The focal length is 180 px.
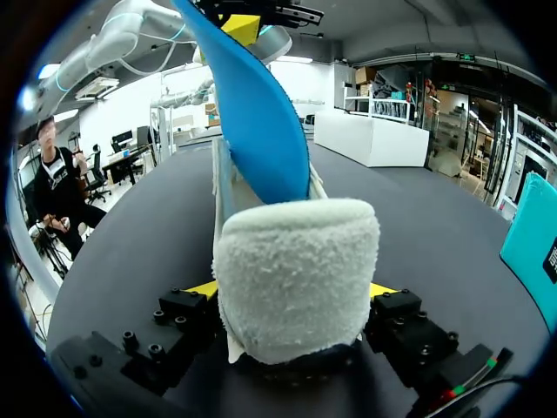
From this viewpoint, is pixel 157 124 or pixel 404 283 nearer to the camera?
pixel 404 283

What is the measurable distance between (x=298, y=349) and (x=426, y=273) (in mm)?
182

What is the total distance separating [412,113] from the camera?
2373mm

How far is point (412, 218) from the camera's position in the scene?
0.819ft

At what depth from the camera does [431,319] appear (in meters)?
0.11

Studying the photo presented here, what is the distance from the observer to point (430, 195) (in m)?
0.33

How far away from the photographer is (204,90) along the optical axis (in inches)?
44.51

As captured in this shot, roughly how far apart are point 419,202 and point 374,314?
1.050ft

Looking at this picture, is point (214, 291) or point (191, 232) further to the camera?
point (191, 232)

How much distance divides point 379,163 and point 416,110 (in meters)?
3.11

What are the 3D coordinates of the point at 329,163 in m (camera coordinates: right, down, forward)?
(0.106, -0.142, 0.490)

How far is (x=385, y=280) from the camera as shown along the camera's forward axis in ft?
0.50

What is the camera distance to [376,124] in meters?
0.40

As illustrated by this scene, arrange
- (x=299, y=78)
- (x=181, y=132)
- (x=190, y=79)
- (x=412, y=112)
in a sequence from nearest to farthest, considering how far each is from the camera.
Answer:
(x=190, y=79) → (x=412, y=112) → (x=181, y=132) → (x=299, y=78)

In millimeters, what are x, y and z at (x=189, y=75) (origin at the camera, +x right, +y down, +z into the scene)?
(-1088, -1482, 1295)

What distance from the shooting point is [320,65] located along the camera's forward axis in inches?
143.36

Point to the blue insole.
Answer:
(257,114)

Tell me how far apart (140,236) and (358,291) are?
0.29 metres
